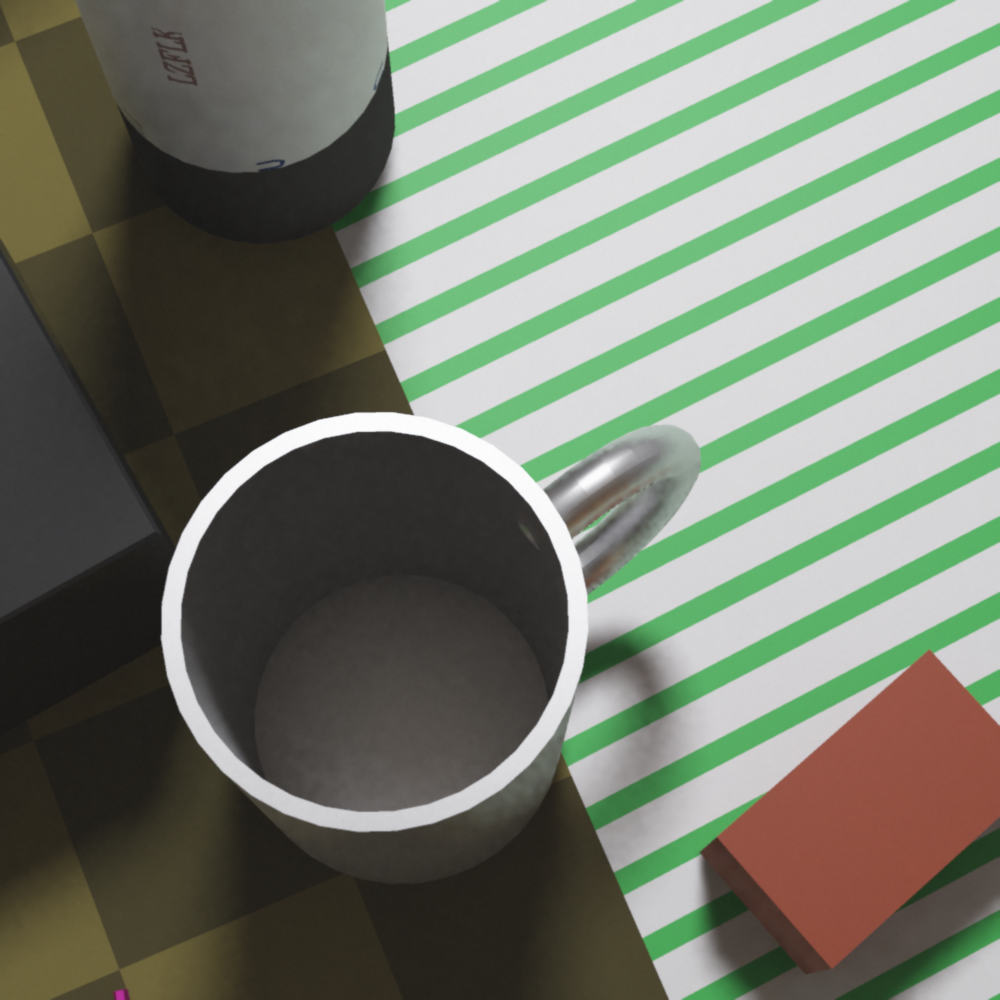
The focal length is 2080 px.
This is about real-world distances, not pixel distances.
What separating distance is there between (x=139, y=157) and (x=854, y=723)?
0.649 ft

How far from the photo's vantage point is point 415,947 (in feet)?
1.414

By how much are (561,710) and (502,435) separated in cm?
13.9

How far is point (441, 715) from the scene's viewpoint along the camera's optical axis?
43.9 centimetres

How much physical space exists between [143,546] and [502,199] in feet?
0.458

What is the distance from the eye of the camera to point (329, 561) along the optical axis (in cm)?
42.0

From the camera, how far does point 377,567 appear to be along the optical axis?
438 mm

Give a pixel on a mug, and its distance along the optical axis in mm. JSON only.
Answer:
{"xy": [401, 629], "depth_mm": 444}

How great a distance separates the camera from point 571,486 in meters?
0.354

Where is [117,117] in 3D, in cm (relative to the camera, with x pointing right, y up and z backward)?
(-8.8, 8.8, -47.7)

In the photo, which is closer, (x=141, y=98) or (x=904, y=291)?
(x=141, y=98)

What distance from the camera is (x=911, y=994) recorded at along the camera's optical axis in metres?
0.430

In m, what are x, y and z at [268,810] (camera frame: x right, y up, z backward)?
(-0.038, -0.051, -0.343)

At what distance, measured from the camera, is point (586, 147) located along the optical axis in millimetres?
477

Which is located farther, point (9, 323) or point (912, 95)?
point (912, 95)

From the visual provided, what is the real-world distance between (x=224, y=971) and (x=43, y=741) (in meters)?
0.062

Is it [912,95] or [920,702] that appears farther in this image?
[912,95]

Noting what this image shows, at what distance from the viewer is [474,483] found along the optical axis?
356mm
